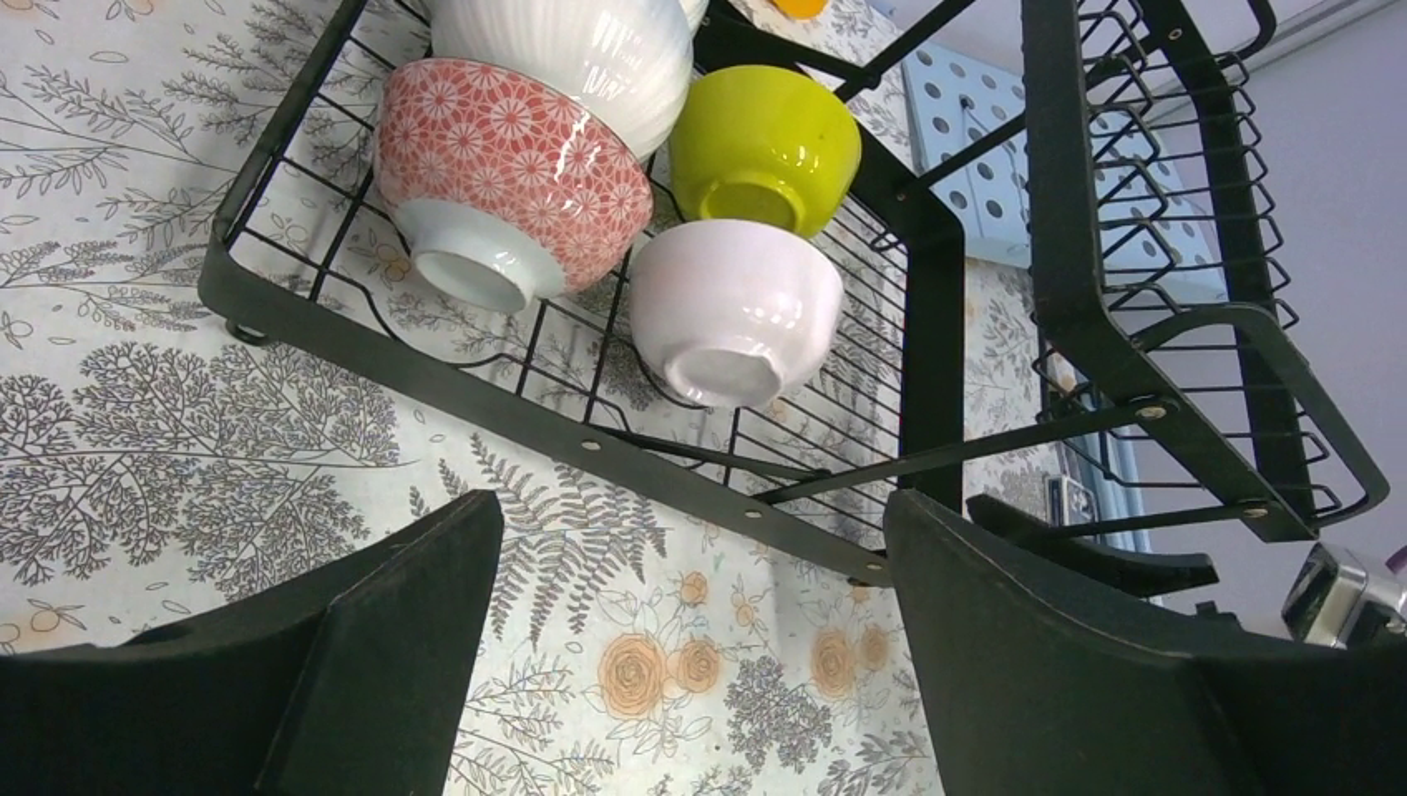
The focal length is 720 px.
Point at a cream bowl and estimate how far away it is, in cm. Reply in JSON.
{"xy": [735, 286], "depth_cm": 31.7}
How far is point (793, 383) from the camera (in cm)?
35.3
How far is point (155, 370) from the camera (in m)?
0.26
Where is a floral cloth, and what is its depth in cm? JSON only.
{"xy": [691, 670], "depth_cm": 37.3}
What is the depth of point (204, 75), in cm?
29.3
